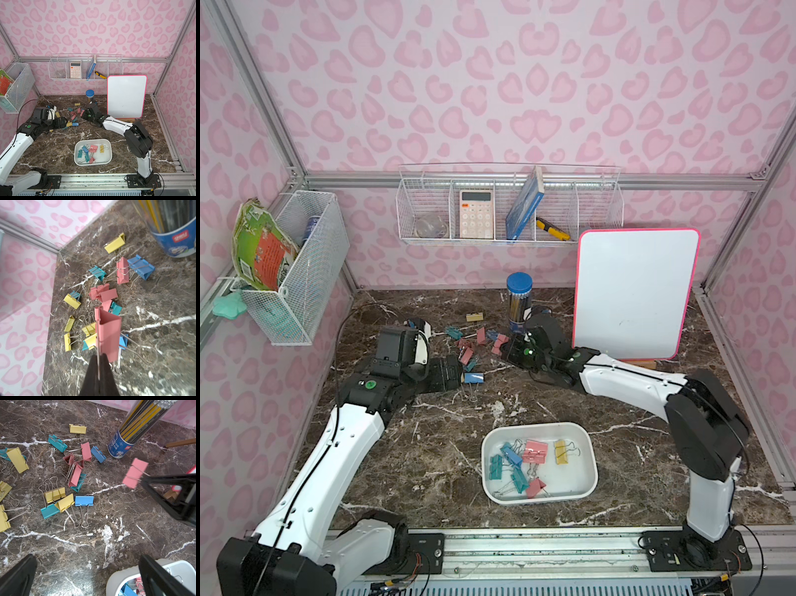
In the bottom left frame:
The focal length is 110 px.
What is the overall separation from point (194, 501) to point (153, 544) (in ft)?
0.795

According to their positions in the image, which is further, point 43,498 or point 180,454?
point 180,454

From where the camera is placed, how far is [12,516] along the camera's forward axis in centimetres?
23.4

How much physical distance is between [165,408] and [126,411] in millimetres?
277

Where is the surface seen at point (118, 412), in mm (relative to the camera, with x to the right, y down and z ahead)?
(75, -310, 434)

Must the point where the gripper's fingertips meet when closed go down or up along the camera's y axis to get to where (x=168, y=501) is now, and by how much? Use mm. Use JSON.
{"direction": "up", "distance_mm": 45}

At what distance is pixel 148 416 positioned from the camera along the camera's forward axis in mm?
246

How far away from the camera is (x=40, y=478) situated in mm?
276

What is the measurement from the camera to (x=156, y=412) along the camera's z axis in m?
0.235

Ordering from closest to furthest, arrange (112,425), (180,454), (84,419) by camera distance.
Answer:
(84,419)
(112,425)
(180,454)

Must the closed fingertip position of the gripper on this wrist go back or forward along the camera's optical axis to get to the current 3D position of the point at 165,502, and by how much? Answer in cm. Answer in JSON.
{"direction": "forward", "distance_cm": 8.5}

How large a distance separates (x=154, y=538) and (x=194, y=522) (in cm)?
24.9

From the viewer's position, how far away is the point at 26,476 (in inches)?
10.41

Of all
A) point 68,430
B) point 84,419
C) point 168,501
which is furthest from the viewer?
point 84,419

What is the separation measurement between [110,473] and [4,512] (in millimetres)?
299

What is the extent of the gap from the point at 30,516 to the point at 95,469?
21.8 centimetres

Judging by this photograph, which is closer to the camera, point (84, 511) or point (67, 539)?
point (67, 539)

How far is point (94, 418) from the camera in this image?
1.264 ft

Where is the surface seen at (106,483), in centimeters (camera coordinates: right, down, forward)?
(2.3, -4.3, 34.5)

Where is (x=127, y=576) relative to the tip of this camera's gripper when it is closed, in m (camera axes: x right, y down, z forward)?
(0.072, 0.109, 0.151)

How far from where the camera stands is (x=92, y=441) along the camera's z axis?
36.2cm

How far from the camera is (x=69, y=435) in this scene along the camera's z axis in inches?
13.18

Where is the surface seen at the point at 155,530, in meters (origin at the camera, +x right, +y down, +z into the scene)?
(0.183, 0.098, 0.374)

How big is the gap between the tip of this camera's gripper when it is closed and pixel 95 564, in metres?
0.217

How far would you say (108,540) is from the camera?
0.308 metres

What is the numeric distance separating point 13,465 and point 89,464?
0.206m

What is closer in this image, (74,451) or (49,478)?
(49,478)
